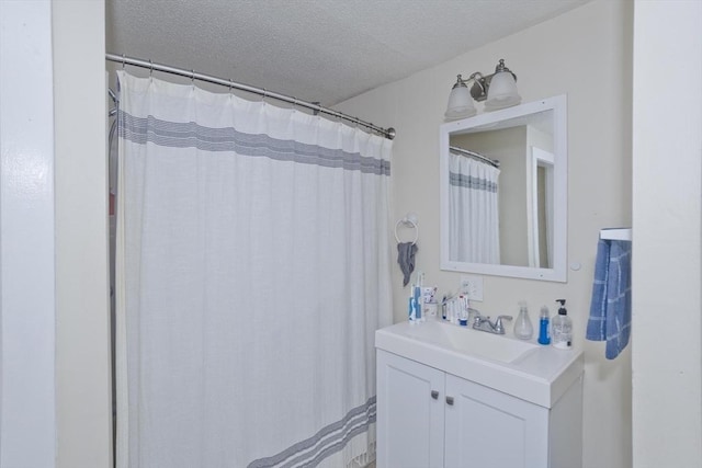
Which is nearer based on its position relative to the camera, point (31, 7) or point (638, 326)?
point (638, 326)

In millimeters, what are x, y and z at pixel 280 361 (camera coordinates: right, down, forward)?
(-347, 623, 1623)

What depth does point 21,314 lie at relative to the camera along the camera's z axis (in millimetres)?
732

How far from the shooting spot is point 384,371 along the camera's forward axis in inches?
67.6

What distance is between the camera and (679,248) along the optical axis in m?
0.53

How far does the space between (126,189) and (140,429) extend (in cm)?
91

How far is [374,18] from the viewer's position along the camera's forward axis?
1.53 meters

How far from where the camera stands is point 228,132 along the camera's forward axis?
56.7 inches

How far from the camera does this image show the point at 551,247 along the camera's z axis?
156 cm

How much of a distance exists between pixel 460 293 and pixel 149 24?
2.10 meters

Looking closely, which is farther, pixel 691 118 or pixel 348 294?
pixel 348 294

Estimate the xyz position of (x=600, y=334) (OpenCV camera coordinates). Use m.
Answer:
(0.67, 0.27, 0.89)

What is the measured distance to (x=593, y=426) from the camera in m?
1.42

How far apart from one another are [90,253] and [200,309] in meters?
0.60

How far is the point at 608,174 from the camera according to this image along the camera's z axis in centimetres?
140

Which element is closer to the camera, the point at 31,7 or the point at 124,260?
the point at 31,7

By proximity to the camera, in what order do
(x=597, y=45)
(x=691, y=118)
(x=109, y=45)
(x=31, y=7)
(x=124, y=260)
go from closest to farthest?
(x=691, y=118), (x=31, y=7), (x=124, y=260), (x=597, y=45), (x=109, y=45)

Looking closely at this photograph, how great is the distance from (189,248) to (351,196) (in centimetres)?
95

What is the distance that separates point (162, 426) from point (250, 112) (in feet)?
4.48

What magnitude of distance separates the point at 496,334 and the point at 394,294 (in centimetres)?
75

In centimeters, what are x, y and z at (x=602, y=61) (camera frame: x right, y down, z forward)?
(107, -73, 141)

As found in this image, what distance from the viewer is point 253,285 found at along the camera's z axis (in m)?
1.53

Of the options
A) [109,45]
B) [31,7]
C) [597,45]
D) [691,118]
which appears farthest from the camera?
[109,45]
